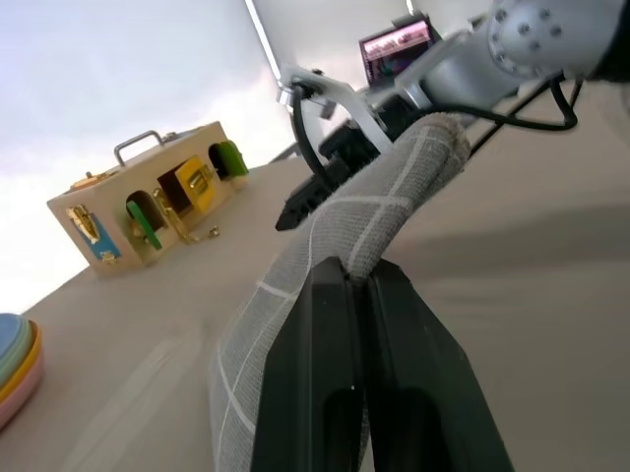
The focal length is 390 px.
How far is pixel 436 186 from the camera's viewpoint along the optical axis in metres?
0.092

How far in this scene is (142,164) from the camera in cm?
55.1

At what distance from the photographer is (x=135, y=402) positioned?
29.1 cm

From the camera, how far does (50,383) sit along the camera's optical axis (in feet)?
1.175

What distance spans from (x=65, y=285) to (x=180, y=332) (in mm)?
377

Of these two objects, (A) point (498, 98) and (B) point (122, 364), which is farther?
(B) point (122, 364)

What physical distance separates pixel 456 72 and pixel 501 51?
0.029m

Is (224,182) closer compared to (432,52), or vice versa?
(432,52)

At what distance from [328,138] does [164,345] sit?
0.231 m

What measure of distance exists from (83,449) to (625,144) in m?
0.511

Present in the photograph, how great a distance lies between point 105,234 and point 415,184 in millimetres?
543

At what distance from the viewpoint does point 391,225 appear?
8.7cm

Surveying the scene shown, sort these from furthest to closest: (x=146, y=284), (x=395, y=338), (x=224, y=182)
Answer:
(x=224, y=182) → (x=146, y=284) → (x=395, y=338)

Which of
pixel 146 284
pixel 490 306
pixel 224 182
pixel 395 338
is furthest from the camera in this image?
pixel 224 182

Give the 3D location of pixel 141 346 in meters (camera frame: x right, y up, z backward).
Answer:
(-0.161, -0.100, -0.360)

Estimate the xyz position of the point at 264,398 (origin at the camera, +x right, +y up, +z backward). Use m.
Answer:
(-0.008, -0.026, -0.062)

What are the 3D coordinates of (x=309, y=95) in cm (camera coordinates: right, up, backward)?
(-0.3, 9.3, -25.1)

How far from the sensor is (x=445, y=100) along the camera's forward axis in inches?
10.37

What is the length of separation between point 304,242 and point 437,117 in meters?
0.055

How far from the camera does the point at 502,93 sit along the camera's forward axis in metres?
0.255

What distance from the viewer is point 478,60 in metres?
0.248

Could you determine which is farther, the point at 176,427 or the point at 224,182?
the point at 224,182

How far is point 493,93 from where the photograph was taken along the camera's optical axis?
255 millimetres
